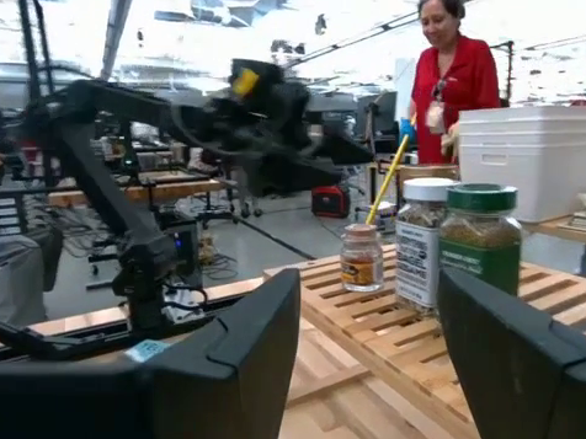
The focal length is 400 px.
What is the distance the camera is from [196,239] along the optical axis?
2.777 meters

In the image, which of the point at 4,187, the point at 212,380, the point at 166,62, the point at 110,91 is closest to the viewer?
the point at 212,380

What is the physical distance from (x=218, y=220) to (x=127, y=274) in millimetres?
4415

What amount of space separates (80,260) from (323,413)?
3592mm

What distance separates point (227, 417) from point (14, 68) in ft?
17.510

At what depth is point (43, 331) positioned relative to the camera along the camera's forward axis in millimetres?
684

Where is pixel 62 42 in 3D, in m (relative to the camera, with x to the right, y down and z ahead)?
(-2.205, -1.704, 4.019)

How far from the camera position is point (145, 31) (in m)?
4.440

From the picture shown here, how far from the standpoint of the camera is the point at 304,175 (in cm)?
47.7

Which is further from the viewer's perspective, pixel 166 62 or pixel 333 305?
pixel 166 62

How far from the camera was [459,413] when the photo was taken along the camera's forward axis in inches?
7.99

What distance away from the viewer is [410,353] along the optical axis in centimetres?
26.2

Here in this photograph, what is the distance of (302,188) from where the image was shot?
0.487 meters

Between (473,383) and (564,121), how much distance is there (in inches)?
47.16

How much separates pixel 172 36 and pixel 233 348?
5065mm

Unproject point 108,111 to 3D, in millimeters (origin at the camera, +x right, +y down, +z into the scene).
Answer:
(-267, -158, 607)

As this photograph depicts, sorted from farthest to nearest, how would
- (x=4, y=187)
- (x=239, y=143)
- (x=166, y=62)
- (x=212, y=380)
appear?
(x=166, y=62)
(x=4, y=187)
(x=239, y=143)
(x=212, y=380)

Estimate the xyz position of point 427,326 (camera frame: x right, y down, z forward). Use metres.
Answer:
(0.103, 0.082, 0.295)

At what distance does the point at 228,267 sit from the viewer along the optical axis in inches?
128.99

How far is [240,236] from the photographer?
423.1cm

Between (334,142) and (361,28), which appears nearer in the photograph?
(334,142)

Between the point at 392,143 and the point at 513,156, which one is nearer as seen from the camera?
the point at 513,156
